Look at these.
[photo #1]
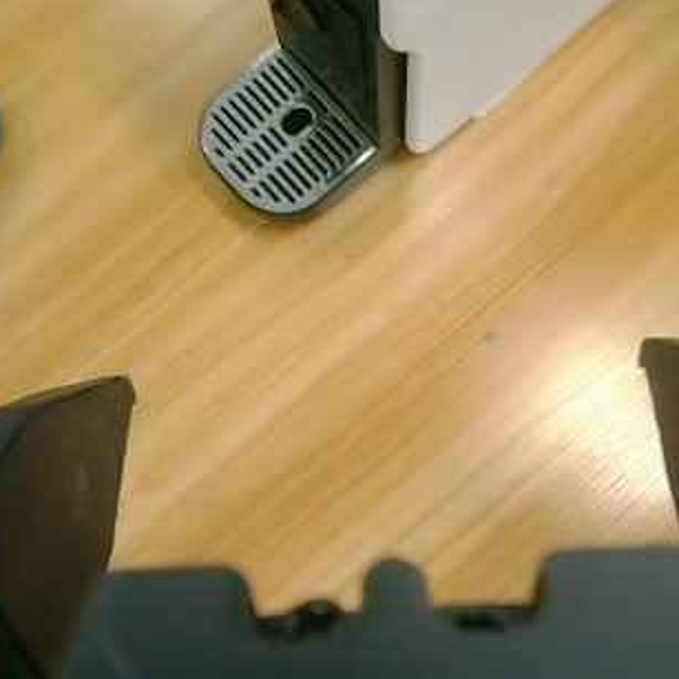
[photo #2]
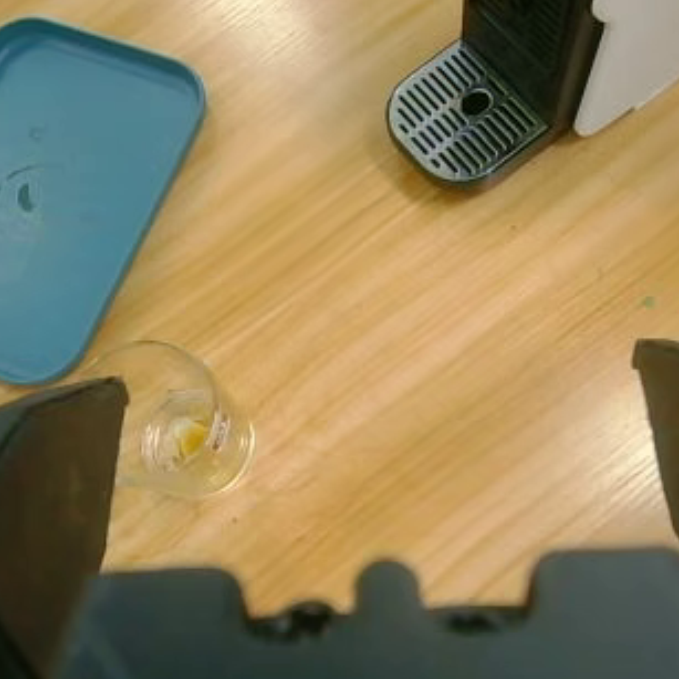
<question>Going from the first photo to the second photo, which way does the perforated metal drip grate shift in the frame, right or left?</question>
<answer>Right</answer>
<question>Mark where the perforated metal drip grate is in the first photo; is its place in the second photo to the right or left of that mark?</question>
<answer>Right</answer>
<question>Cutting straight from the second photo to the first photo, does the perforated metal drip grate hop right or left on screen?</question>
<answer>Left</answer>
